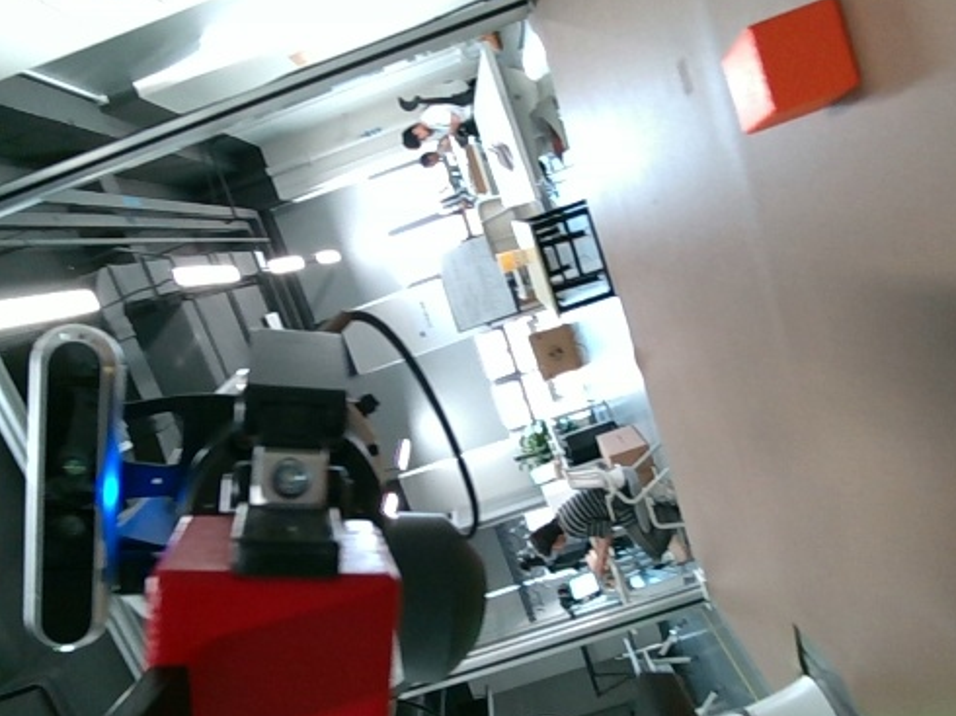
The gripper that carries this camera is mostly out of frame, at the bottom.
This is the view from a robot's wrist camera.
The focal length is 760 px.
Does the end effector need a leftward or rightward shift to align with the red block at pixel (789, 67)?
Right
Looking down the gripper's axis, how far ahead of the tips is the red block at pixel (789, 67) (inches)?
10.2 in
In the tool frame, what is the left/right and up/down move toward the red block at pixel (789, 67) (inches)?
Right by 7.2 in / up by 8.5 in
